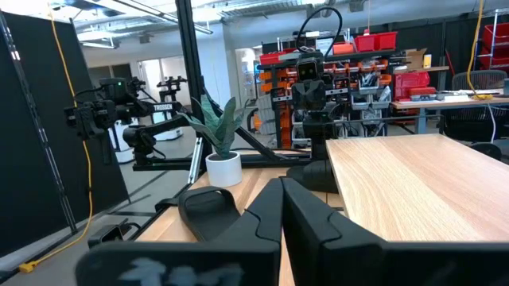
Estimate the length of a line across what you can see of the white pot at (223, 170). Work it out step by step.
Actual size ≈ 9.1 cm
Edge pixels: (207, 171), (240, 167)
Size in pixels = √((240 - 207)² + (171 - 167)²) = 33 px
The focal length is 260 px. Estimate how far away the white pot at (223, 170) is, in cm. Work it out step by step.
Distance = focal length · actual size / size in pixels = 260 · 9.1 / 33 = 71.7 cm
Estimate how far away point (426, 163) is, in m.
0.307
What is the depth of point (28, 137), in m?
1.827
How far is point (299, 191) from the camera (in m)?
0.089
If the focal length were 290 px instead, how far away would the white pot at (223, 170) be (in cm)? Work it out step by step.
Distance = focal length · actual size / size in pixels = 290 · 9.1 / 33 = 80.0 cm
